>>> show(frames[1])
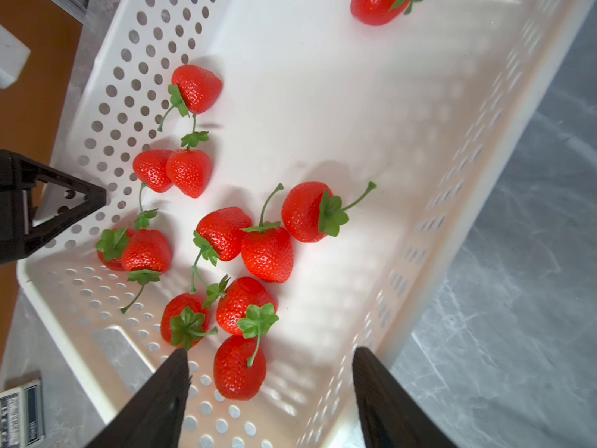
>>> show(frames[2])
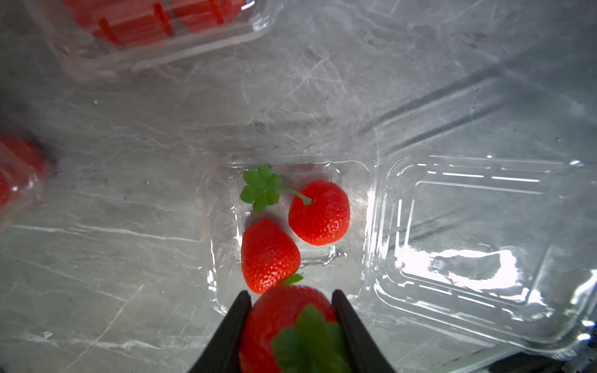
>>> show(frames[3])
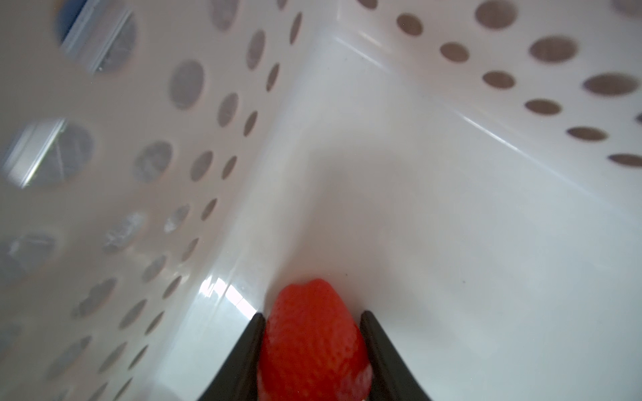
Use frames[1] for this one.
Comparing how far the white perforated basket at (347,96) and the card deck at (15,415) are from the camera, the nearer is the white perforated basket.
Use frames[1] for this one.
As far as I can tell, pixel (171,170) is 0.209 metres from the camera.
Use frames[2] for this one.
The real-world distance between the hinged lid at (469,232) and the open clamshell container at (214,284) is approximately 0.212 metres.
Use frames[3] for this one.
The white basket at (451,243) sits 0.092 metres from the camera.
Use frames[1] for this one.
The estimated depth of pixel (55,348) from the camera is 0.280 metres.
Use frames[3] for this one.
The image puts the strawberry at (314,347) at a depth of 0.073 metres.
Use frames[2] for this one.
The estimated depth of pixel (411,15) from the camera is 0.126 metres.
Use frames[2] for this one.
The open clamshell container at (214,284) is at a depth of 0.166 metres.
